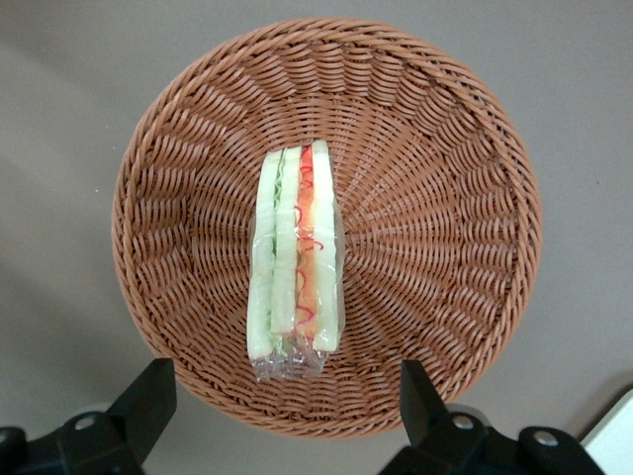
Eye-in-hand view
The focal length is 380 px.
Taking the point where the gripper's fingers meet when closed as the origin, give the x, y, z location of the sandwich in millimeters along the camera axes, x right, y down, z forward.
=> (-2, -44, 54)
